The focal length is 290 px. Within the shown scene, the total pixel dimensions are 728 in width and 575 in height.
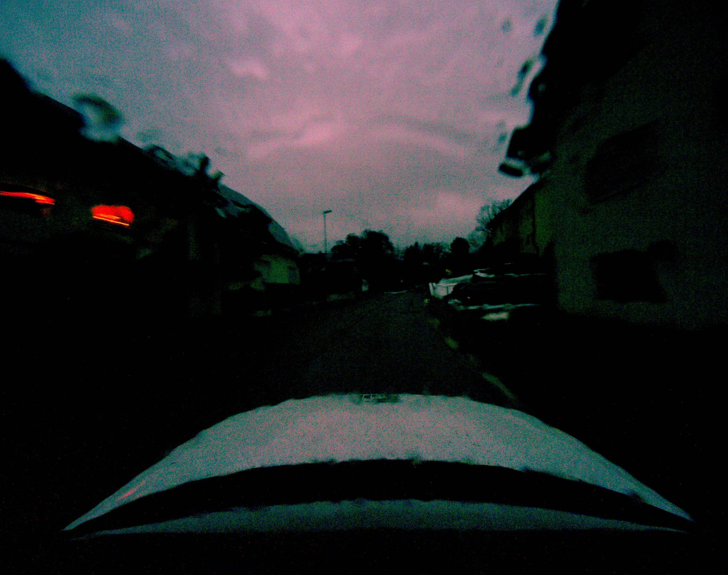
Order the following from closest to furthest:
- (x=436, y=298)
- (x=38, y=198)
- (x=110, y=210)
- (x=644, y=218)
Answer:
(x=644, y=218)
(x=38, y=198)
(x=110, y=210)
(x=436, y=298)

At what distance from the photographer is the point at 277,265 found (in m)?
22.0

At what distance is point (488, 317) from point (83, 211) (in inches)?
554

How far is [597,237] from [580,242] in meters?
0.65

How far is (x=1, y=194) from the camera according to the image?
24.1ft

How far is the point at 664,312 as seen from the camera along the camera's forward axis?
18.6ft

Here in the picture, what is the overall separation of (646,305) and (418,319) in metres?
7.36

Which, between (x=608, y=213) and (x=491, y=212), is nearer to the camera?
(x=608, y=213)

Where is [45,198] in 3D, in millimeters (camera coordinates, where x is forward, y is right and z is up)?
(8034, -8579, 2377)

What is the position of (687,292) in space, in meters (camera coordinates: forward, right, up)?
(5.22, 6.12, -0.10)

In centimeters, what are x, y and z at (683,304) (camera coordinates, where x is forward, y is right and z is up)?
(529, 611, -32)

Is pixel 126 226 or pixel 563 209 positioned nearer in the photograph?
pixel 563 209

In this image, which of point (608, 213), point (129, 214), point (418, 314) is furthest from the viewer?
point (418, 314)

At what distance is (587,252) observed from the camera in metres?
7.72

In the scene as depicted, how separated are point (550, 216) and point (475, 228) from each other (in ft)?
8.11

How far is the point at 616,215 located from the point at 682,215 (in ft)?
4.89

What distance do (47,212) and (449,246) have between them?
5046 cm

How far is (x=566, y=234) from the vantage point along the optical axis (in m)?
8.51

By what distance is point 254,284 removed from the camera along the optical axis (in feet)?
54.1

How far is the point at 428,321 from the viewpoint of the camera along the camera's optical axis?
11.3 m

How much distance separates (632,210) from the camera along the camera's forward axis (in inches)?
248

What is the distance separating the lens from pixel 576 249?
26.6 ft
